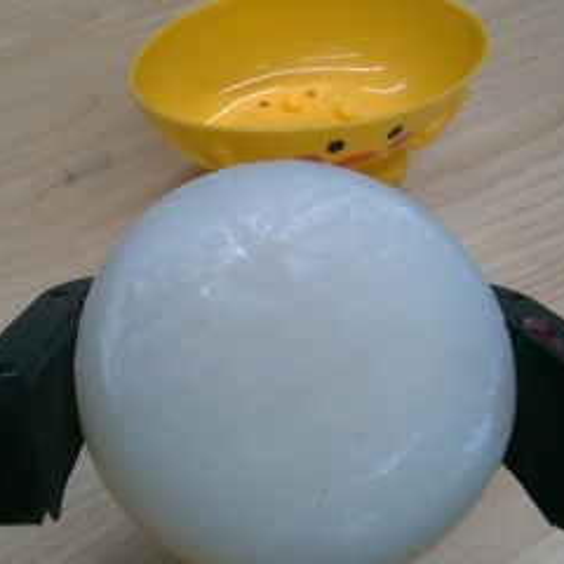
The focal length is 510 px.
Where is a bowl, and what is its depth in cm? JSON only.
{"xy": [311, 76], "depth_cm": 20.3}
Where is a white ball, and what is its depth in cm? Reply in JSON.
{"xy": [294, 363], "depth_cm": 6.8}
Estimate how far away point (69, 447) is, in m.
0.08
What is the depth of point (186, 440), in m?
0.07
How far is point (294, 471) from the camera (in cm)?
6.4
